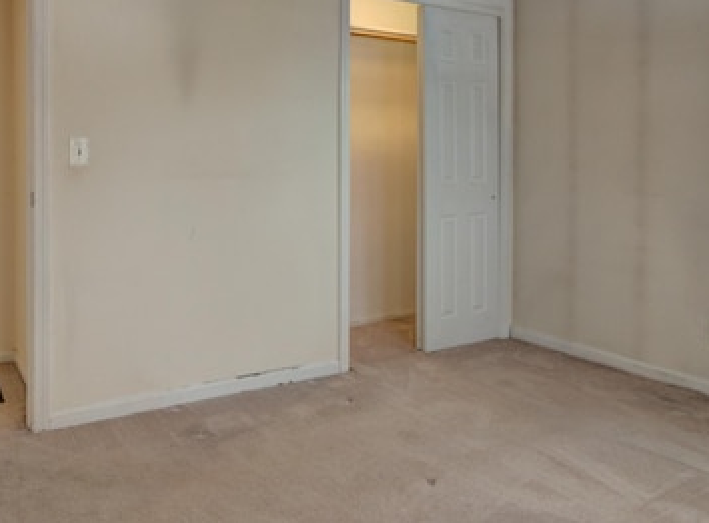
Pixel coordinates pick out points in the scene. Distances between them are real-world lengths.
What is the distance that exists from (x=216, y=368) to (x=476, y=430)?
47.4 inches

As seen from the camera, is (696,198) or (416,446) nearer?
(416,446)

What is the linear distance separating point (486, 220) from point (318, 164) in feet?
4.24

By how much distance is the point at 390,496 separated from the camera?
7.27 ft

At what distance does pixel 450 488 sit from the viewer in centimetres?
228

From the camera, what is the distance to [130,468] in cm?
234

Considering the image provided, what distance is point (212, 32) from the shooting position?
2.80 meters

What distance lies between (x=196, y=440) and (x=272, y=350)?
0.72 m

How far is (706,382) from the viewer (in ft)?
10.6

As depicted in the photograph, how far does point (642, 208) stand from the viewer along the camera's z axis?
3.41 m

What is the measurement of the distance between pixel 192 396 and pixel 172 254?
66 cm

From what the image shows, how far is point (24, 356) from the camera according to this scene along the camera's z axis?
3088 mm

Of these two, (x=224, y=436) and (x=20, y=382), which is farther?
(x=20, y=382)

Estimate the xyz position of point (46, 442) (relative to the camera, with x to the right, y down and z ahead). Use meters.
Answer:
(-1.22, 0.70, 2.52)

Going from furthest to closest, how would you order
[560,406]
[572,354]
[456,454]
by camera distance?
[572,354]
[560,406]
[456,454]

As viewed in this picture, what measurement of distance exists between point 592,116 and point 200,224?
2.24 meters

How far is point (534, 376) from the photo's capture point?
3462 mm

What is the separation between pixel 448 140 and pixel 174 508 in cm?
251

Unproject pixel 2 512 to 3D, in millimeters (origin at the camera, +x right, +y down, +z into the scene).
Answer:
(-1111, 780, 2035)

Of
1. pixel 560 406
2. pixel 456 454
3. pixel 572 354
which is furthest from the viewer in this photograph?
pixel 572 354

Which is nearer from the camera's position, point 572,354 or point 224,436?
point 224,436

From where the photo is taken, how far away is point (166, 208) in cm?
281

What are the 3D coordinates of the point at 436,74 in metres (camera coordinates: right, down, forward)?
(0.48, -1.10, 3.65)
